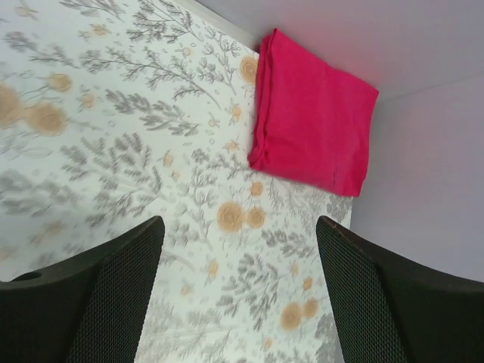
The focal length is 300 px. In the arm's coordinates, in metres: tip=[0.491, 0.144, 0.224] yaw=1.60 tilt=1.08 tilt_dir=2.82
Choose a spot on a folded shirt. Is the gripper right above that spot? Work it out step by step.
Folded shirt: at (314, 117)
Where the gripper would land: (142, 218)
Gap right in the picture ≈ 0.231 m
Gap up in the picture ≈ 0.144 m
Picture right, in the arm's axes = (cos(yaw), sin(yaw)) = (cos(1.60), sin(1.60)) = (-0.029, 1.000)
Picture up, in the arm's axes = (-sin(yaw), cos(yaw)) = (-1.000, -0.029)
Move = gap right × picture right + gap up × picture up = 0.231 × (-0.029, 1.000) + 0.144 × (-1.000, -0.029) = (-0.151, 0.227) m
New position = tip + move = (0.491, 0.144) + (-0.151, 0.227) = (0.340, 0.371) m
Distance to move = √((-0.151)² + 0.227²) = 0.273 m
Lined up (within 0.02 m)? 0.273 ≥ 0.02, so no
